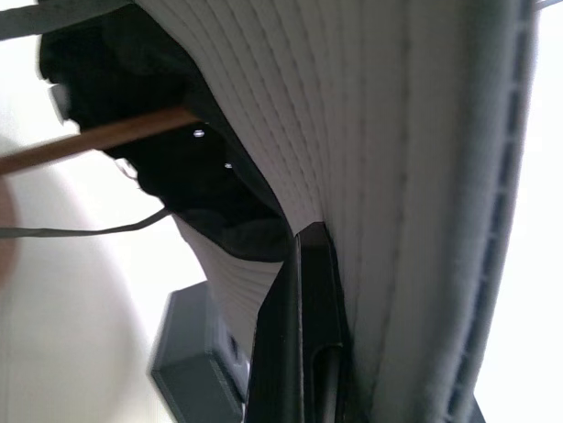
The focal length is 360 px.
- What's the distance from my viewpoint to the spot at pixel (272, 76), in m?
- 0.085m
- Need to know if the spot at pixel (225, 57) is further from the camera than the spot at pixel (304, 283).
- Yes
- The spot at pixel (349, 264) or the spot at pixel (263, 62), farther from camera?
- The spot at pixel (263, 62)
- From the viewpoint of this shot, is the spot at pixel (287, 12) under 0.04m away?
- No
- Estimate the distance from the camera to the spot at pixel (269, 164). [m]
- 0.112m
